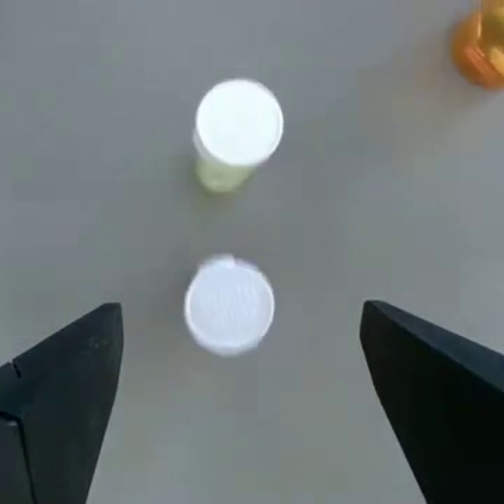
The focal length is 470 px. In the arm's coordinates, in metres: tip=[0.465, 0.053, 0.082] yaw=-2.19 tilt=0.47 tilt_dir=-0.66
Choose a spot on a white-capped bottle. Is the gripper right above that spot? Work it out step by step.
White-capped bottle: pixel (230, 304)
Spot straight below the gripper: (259, 331)
Error right in the image ≈ -0.007 m
Error up in the image ≈ 0.007 m
Image right, in the arm's axes = (cos(yaw), sin(yaw)) = (cos(-2.19), sin(-2.19)) = (-0.580, -0.814)
Image up, in the arm's axes = (-sin(yaw), cos(yaw)) = (0.814, -0.580)
Move = error right × image right + error up × image up = -0.007 × (-0.580, -0.814) + 0.007 × (0.814, -0.580) = (0.010, 0.002) m
Target = tip + move = (0.465, 0.053) + (0.010, 0.002) = (0.475, 0.055) m
Length of the move = √(0.010² + 0.002²) = 0.010 m
Lined up (within 0.02 m)? 0.010 < 0.02, so yes
